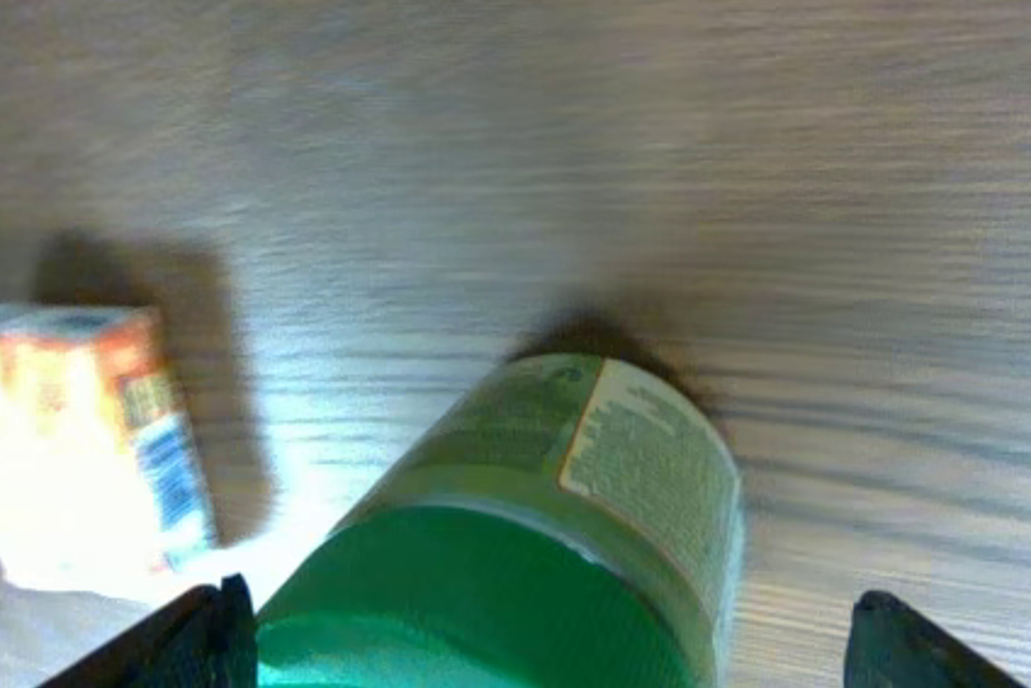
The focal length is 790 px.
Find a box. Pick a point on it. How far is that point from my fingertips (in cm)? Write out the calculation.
Where the fingertips would meet: at (533, 635), depth ≈ 9.5 cm
Box: at (47, 375), depth ≈ 17.3 cm
Forward = object depth - fingertip depth = 17.3 - 9.5 = 7.8 cm
Right of the fingertips ≈ -10.7 cm
Down from the fingertips ≈ -2.8 cm
Total distance = √(forward² + right² + down²) = √(7.8² + (-10.7)² + (-2.8)²) = 13.5 cm
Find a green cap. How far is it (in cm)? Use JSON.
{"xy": [475, 664], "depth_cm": 8.8}
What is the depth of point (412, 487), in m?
0.112
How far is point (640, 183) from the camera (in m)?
0.144
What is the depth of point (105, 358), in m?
0.175
